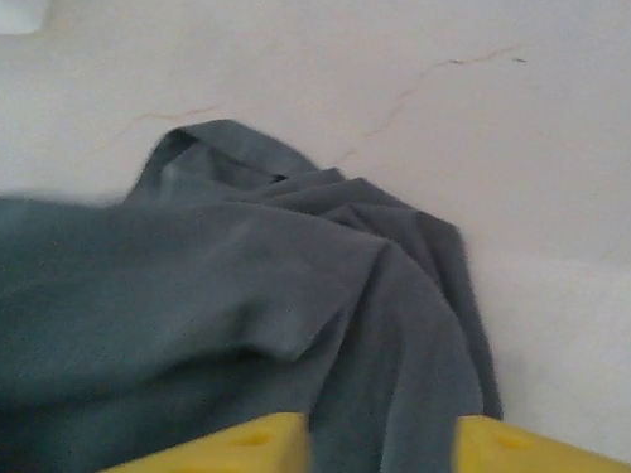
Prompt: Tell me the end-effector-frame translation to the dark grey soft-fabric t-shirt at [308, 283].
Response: 3.0 cm left, 2.9 cm down, 11.2 cm forward.

